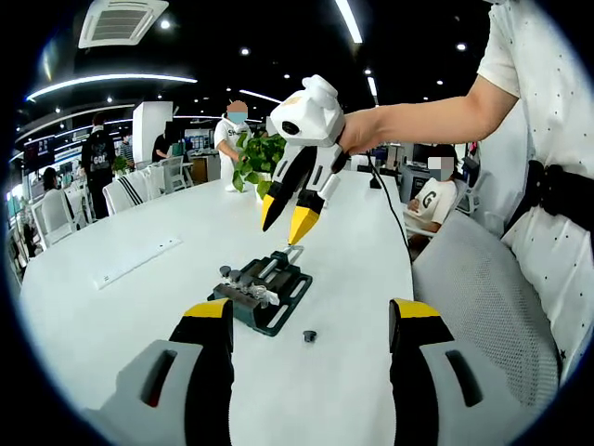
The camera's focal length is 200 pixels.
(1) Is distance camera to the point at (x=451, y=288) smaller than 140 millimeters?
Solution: no
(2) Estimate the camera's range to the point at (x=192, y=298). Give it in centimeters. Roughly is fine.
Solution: around 29 centimeters
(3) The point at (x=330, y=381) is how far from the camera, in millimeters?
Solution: around 174 millimeters
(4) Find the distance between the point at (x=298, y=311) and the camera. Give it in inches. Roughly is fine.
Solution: around 11 inches
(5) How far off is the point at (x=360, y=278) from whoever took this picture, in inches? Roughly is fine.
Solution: around 15 inches
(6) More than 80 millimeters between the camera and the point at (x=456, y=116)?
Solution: yes
